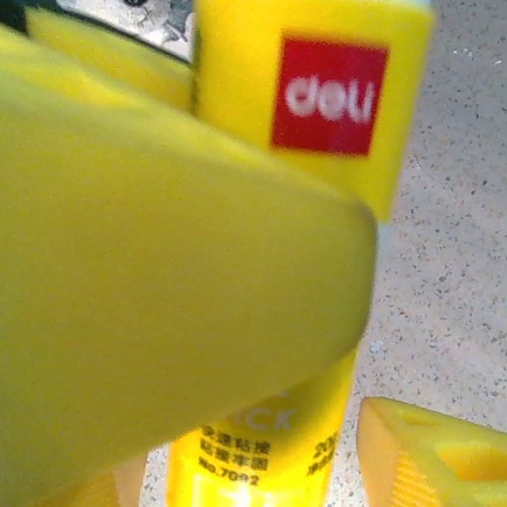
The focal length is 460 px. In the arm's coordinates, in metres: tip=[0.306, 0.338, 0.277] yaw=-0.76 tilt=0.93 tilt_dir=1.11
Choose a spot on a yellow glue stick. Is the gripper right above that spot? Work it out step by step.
Yellow glue stick: at (308, 54)
Spot straight below the gripper: (251, 421)
Offset right in the image: about 0.030 m
Offset up in the image: about 0.026 m
Image right, in the arm's axes = (cos(yaw), sin(yaw)) = (cos(-0.76), sin(-0.76)) = (0.725, -0.689)
Image up, in the arm's axes = (-sin(yaw), cos(yaw)) = (0.689, 0.725)
Move = offset right * image right + offset up * image up = 0.030 * (0.725, -0.689) + 0.026 * (0.689, 0.725) = (0.040, -0.002) m
Target = tip + move = (0.306, 0.338) + (0.040, -0.002) = (0.346, 0.336) m
Distance to move = sqrt(0.040^2 + (-0.002)^2) = 0.040 m
Lined up (within 0.02 m)? 0.040 >= 0.02, so no
